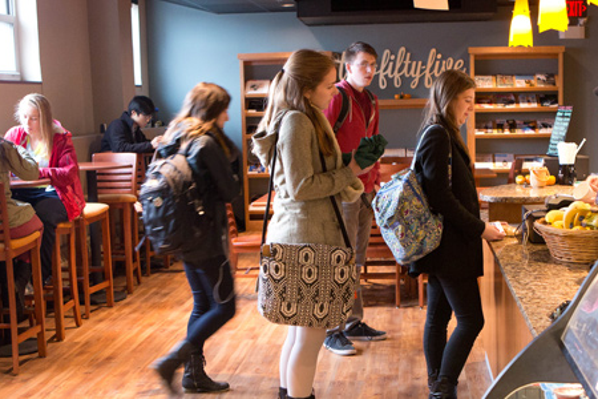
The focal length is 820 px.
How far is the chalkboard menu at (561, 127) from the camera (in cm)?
525.8
